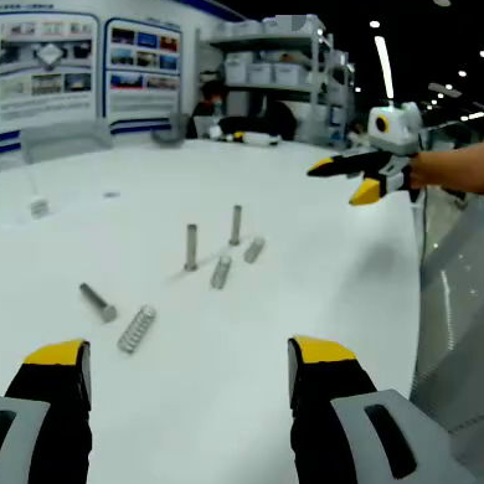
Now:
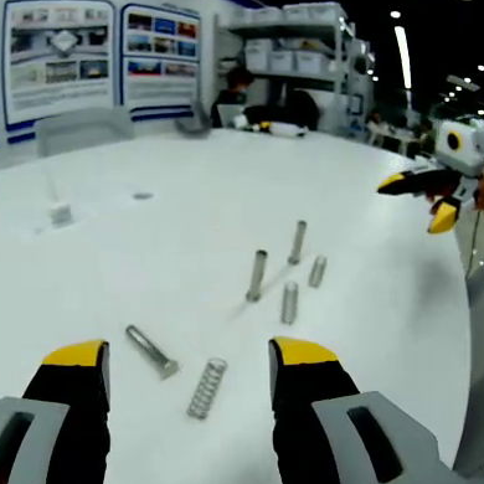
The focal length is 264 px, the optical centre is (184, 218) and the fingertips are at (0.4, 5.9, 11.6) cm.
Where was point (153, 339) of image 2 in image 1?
[98, 292]
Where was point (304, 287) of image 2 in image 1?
[239, 261]
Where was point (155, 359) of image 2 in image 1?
[96, 305]
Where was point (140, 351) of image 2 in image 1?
[86, 302]
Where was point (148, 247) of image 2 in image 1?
[110, 232]
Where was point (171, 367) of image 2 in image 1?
[110, 312]
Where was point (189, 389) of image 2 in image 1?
[122, 329]
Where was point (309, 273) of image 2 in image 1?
[245, 251]
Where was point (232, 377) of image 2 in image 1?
[161, 323]
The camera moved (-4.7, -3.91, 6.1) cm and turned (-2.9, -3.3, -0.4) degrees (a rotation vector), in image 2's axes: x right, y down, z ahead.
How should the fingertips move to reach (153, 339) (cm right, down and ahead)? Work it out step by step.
Same point in image 1: (98, 292)
Lens distortion: large, but it mostly cancels out here
Corrected for the turn = (98, 292) rotated by (2.9, 3.3, 0.4) degrees = (115, 276)
Parallax in y = 276 - 339 = -63 px
Pixels from centre = 276 - 218 = 58 px
Depth = (focal length * move down - pixels from centre * move ahead) / parallax = (264 * (-3.91) - 58 * 6.1) / (-63) = (-1032.24 - 353.8) / (-63) = -1386.04 / (-63) = 22.0 cm
Right of the camera ≈ -2.8 cm
Down from the camera ≈ 10.8 cm
From the fingertips = (right, down, depth) - fingertips = (-2.8, 10.8, 22.0) - (0.4, 5.9, 11.6) = (-3.2, 4.9, 10.4) cm
Between the fingers? no
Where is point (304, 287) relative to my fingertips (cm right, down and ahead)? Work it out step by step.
Same point in image 1: (239, 261)
Lens distortion: too large to triangulate
Estimated depth ≈ 27.6 cm
Right of the camera ≈ 13.9 cm
Down from the camera ≈ 7.9 cm
From the fingertips = (right, down, depth) - fingertips = (13.9, 7.9, 27.6) - (0.4, 5.9, 11.6) = (13.5, 2.0, 16.0) cm
Between the fingers? no
